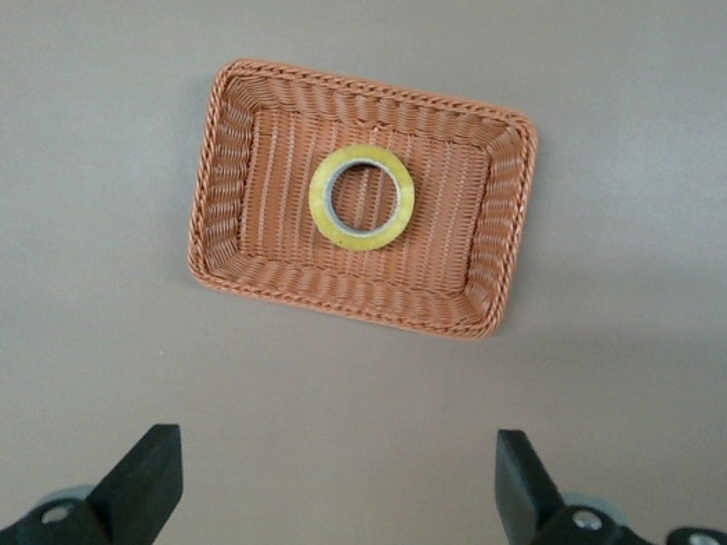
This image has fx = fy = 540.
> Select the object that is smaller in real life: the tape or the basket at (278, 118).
tape
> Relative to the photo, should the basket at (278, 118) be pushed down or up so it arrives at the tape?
down
